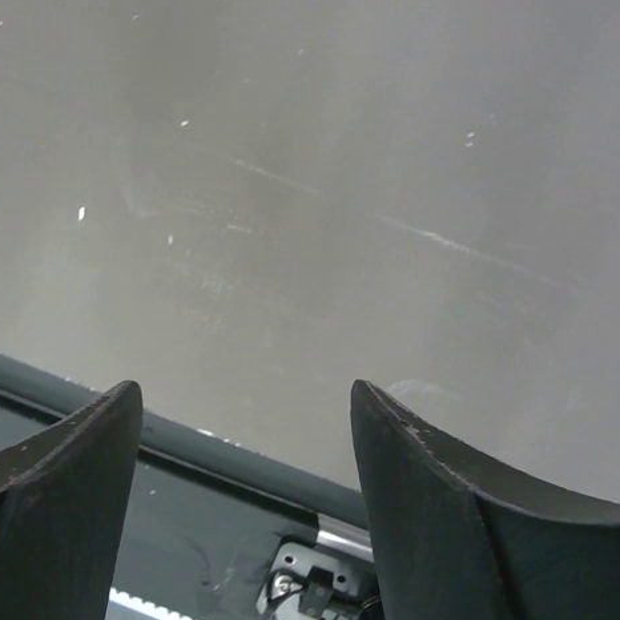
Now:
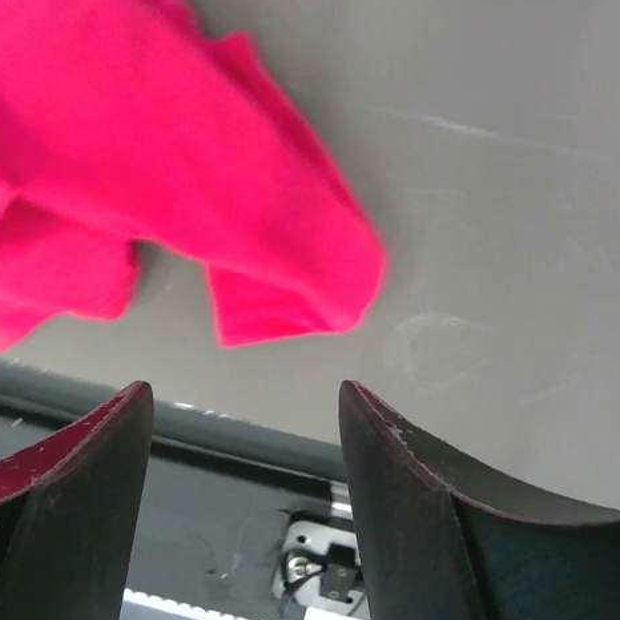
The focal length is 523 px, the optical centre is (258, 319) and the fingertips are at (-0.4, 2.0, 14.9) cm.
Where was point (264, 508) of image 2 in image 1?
[259, 529]
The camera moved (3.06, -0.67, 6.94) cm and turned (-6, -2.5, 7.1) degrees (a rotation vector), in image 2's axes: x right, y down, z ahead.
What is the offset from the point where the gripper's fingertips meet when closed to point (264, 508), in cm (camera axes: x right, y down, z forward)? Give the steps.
Match in image 1: (259, 529)
Lens distortion: small
Without the rotation = (259, 529) rotated by (6, 2.5, -7.1) degrees = (303, 465)
Disparity in y = 465 - 508 = -43 px
Pixels from centre = 465 - 319 = 146 px
Depth = (focal length * move down - pixels from centre * move ahead) / disparity = (523 * (-0.67) - 146 * 6.94) / (-43) = (-350.41 - 1013.24) / (-43) = -1363.65 / (-43) = 31.7 cm
Right of the camera = (x - centre x) * depth / focal length = (264 - 258) * 31.7 / 523 = 0.4 cm
Down from the camera = (y - centre y) * depth / focal length = (508 - 319) * 31.7 / 523 = 11.5 cm
Offset = (right, down, depth) - fingertips = (0.4, 11.5, 31.7) - (-0.4, 2.0, 14.9) = (0.8, 9.5, 16.8) cm
Between the fingers? no
